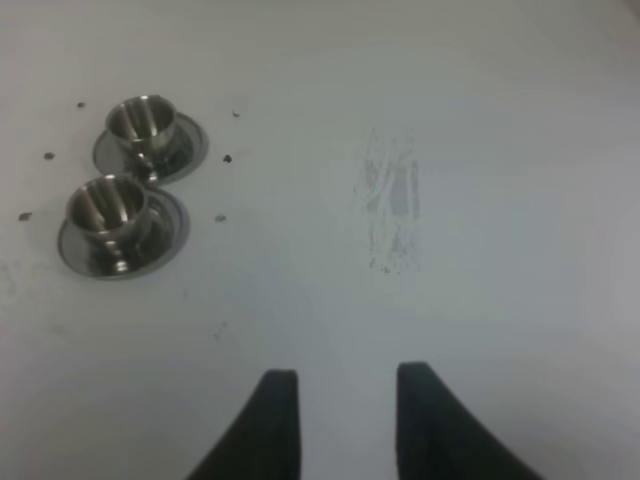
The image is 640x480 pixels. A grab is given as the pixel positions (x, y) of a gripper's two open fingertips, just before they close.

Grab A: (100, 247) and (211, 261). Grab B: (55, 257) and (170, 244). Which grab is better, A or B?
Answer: B

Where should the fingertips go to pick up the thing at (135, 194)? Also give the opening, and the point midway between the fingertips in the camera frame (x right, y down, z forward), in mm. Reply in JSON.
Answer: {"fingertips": [[51, 241], [170, 231]], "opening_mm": 89, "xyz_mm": [-157, -6, 460]}

